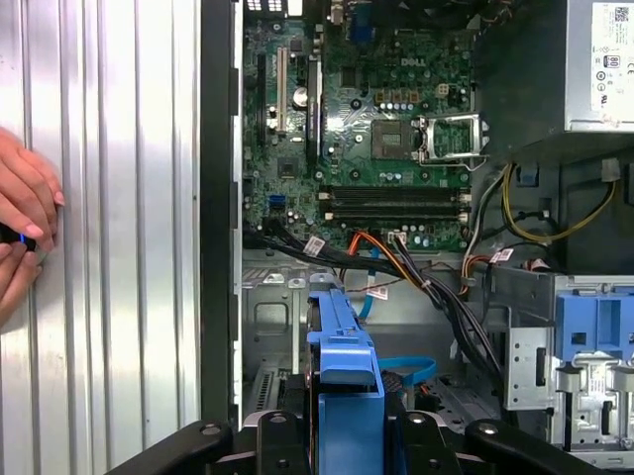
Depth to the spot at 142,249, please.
431 mm.
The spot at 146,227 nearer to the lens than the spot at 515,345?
Nope.
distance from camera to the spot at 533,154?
About 368 mm from the camera.
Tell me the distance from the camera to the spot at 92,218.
The depth is 428 mm.
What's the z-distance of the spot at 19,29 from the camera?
Around 419 mm.
